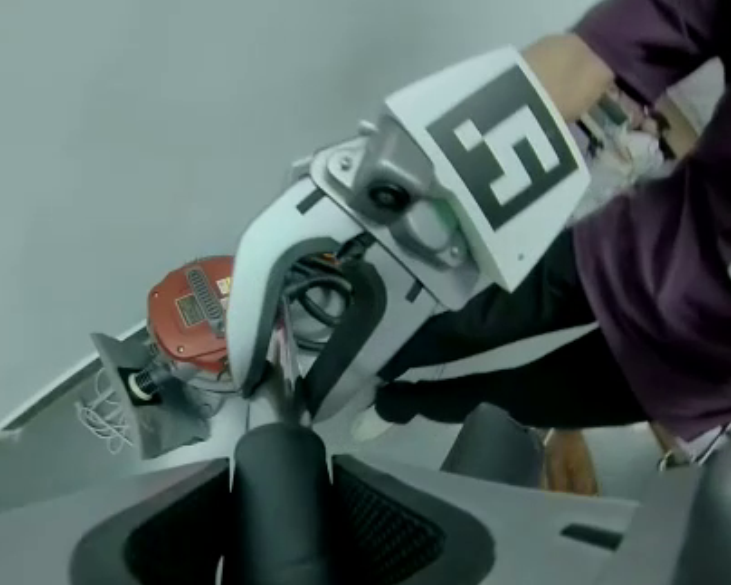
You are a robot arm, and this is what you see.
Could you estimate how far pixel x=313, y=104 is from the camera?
around 56.4 cm
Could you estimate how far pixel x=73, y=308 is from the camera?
around 39.2 cm
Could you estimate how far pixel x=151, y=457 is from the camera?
around 34.9 cm
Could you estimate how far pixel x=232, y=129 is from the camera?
around 45.5 cm
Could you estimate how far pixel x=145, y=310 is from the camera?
around 60.7 cm
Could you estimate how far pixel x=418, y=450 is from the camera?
around 114.8 cm
